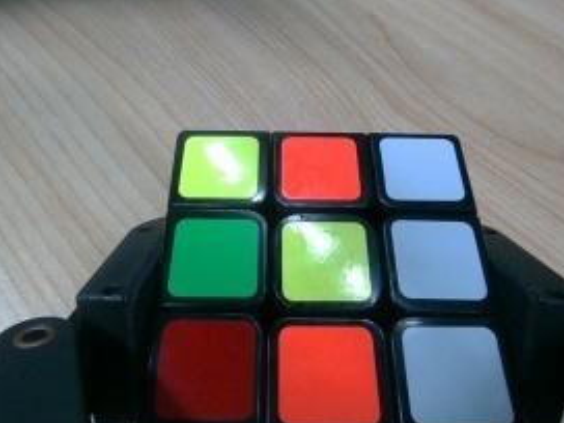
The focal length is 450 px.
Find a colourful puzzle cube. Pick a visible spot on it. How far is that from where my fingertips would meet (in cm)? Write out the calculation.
Where the fingertips would meet: pixel (300, 256), depth ≈ 11.2 cm
Colourful puzzle cube: pixel (324, 283), depth ≈ 6.5 cm
Ahead = object depth − fingertip depth = 6.5 − 11.2 = -4.7 cm
Right of the fingertips ≈ 0.0 cm
Down from the fingertips ≈ 0.1 cm
Total distance = √(ahead² + right² + down²) = √((-4.7)² + 0.0² + 0.1²) = 4.7 cm
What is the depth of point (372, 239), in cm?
6.8
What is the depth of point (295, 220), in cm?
7.0
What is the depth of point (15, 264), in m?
0.135
